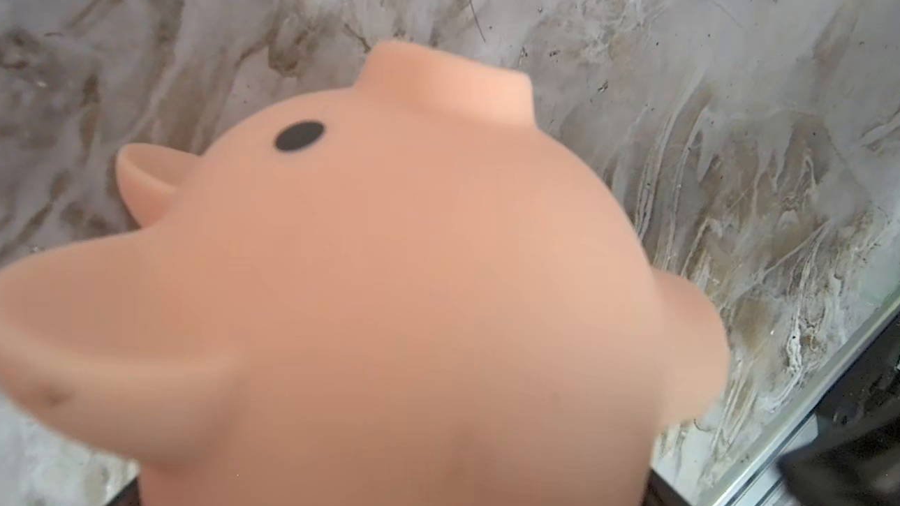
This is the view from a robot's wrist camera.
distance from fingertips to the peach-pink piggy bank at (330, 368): 5.2 cm
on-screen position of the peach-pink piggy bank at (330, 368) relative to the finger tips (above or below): above
